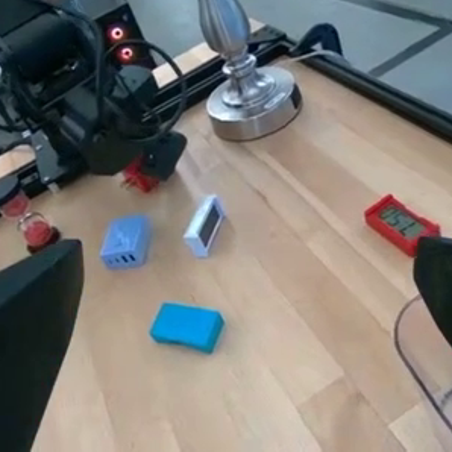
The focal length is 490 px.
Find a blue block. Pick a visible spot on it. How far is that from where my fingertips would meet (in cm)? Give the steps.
Where the fingertips would meet: at (257, 260), depth ≈ 10.9 cm
Blue block: at (188, 325), depth ≈ 44.8 cm
Forward = object depth − fingertip depth = 44.8 − 10.9 = 33.9 cm
Right of the fingertips ≈ -2.9 cm
Down from the fingertips ≈ 11.7 cm
Distance = √(forward² + right² + down²) = √(33.9² + (-2.9)² + 11.7²) = 36.0 cm
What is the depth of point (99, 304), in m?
0.53
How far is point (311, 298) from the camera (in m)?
0.44
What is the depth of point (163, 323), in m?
0.46
